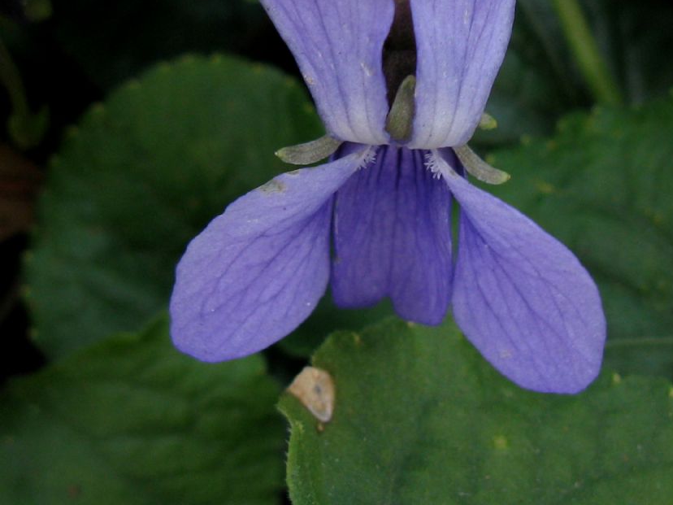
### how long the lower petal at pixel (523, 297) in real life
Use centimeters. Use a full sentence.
The longest side of the lower petal at pixel (523, 297) is approximately 1.3 centimeters.

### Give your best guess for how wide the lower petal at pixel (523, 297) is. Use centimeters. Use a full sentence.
The real-world width of the lower petal at pixel (523, 297) is close to 0.7 centimeters.

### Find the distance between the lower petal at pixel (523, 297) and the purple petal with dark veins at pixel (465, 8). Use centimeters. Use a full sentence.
Taking depth into account, the lower petal at pixel (523, 297) and the purple petal with dark veins at pixel (465, 8) are 1.5 centimeters apart.

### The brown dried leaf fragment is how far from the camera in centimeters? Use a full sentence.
The brown dried leaf fragment is at a depth of 8.1 centimeters.

